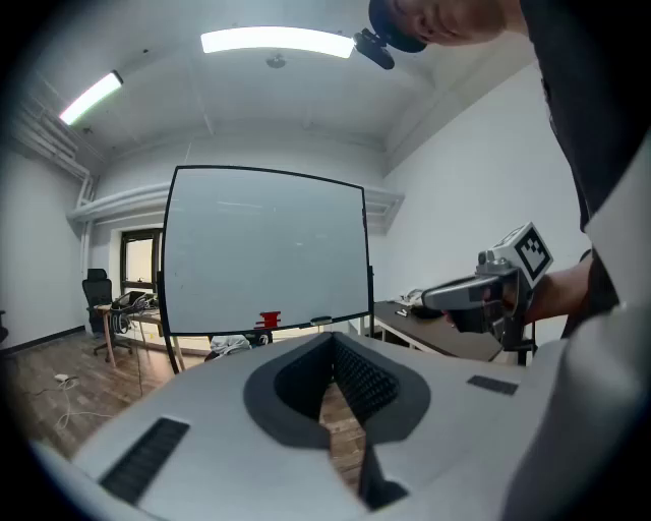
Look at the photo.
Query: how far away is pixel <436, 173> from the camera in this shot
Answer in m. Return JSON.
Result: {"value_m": 1.329}
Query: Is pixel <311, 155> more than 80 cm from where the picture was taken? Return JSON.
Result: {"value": true}
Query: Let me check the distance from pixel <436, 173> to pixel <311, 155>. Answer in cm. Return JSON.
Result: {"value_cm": 167.6}
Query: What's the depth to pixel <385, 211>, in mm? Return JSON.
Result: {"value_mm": 2114}
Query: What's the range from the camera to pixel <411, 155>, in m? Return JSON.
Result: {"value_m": 1.640}
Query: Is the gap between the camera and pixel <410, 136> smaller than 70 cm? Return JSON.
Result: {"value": false}
